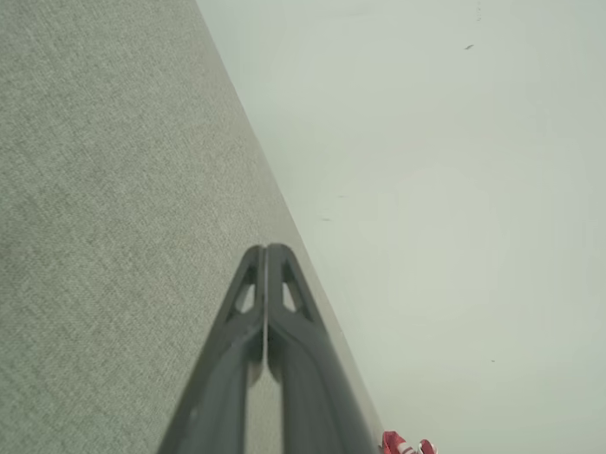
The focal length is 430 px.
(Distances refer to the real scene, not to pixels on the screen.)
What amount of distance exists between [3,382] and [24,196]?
0.243 ft

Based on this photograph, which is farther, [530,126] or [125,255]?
[530,126]

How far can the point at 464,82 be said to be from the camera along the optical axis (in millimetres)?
531

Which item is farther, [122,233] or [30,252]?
[122,233]

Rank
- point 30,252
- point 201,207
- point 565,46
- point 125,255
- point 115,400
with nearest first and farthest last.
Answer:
point 30,252 < point 115,400 < point 125,255 < point 201,207 < point 565,46

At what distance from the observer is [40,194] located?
0.555 feet

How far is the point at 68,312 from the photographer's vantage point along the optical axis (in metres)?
0.168

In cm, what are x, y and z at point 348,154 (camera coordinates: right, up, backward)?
(5.9, 9.6, -57.5)

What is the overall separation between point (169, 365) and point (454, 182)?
458 mm

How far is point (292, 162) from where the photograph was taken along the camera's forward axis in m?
0.581

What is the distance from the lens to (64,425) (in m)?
0.153

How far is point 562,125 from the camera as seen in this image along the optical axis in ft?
1.745

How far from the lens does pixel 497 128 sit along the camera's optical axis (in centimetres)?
54.5

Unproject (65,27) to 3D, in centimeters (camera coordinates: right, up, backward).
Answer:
(-12.5, 10.6, -21.1)

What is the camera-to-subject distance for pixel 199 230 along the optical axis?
0.292m

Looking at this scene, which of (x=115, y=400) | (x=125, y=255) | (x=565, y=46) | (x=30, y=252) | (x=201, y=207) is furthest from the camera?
(x=565, y=46)

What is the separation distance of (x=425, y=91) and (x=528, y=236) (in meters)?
0.242

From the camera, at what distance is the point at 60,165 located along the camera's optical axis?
184 mm

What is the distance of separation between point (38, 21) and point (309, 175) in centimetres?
42.0

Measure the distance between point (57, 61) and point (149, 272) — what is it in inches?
4.63

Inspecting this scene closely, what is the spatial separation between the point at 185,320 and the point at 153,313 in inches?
1.23

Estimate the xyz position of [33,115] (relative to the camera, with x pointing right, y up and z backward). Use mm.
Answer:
(-120, 50, -177)

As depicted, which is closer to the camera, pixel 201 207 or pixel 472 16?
pixel 201 207
